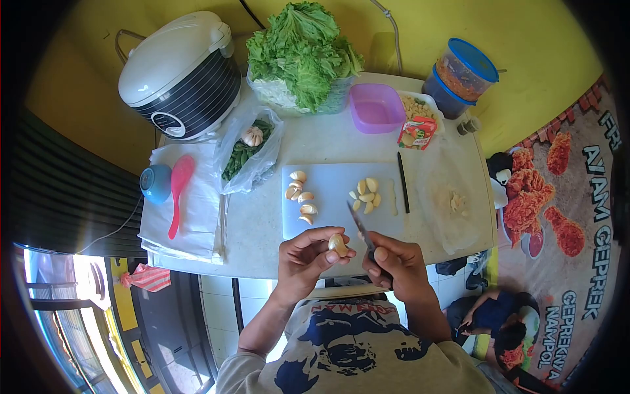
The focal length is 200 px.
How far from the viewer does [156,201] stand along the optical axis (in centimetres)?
38.3

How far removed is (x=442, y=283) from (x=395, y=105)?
1.44 meters

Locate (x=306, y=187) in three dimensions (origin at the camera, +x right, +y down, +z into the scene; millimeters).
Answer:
(-25, -12, 392)

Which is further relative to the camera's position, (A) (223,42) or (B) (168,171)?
(B) (168,171)

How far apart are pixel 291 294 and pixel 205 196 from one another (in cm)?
28.3

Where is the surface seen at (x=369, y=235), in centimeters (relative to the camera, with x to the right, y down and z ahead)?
(5.9, 4.8, 22.6)

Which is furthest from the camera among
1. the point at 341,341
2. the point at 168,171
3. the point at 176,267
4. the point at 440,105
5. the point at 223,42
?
the point at 440,105

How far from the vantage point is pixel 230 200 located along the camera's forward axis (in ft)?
1.28

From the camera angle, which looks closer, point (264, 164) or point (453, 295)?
point (264, 164)

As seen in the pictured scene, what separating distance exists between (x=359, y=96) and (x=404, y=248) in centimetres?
36.1

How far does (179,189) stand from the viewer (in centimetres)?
36.8

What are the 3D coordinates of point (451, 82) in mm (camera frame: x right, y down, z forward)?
(314, -263, 347)

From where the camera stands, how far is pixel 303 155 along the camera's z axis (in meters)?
0.42

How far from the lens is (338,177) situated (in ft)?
1.32

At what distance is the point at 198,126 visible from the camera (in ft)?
1.22

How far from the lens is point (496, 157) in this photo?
0.99 meters

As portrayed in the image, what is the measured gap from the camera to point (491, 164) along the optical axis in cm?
101.3

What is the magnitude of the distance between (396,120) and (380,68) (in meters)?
0.24

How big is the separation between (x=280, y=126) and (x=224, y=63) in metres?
0.18

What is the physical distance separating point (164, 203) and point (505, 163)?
5.788 feet

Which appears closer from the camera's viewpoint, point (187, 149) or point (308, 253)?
point (308, 253)

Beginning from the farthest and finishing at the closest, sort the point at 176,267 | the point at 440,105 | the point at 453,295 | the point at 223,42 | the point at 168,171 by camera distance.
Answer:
the point at 453,295
the point at 440,105
the point at 168,171
the point at 176,267
the point at 223,42

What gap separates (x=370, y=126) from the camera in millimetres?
432
